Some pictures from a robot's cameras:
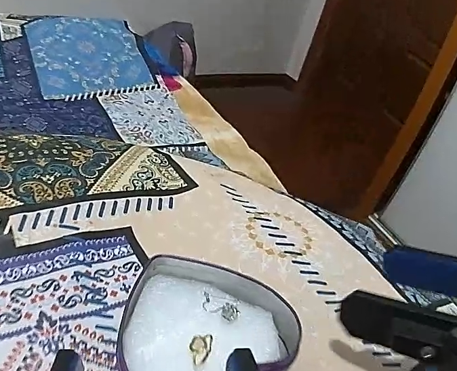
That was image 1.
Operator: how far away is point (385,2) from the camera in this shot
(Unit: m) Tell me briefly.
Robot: The camera is 1.70m from point (385,2).
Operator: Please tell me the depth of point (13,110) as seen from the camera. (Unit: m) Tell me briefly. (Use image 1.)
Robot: Around 0.52m.
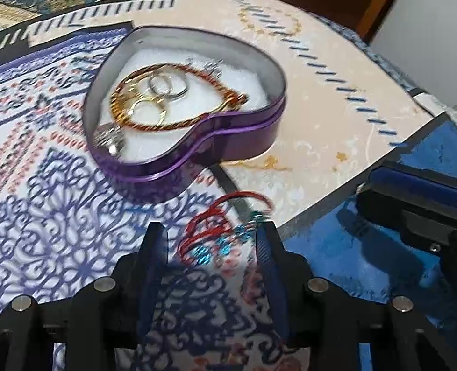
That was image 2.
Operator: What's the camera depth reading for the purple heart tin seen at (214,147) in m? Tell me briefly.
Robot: Around 0.13m.
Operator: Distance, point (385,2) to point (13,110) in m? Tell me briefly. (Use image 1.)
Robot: The distance is about 1.73m.
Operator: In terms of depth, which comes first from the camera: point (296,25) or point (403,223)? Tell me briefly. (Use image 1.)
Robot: The nearer one is point (403,223).
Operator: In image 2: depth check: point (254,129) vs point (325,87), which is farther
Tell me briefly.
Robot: That would be point (325,87).
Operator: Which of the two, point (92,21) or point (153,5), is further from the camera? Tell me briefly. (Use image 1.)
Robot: The farther one is point (153,5).
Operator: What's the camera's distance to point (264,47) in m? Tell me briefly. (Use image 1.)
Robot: 2.05m.
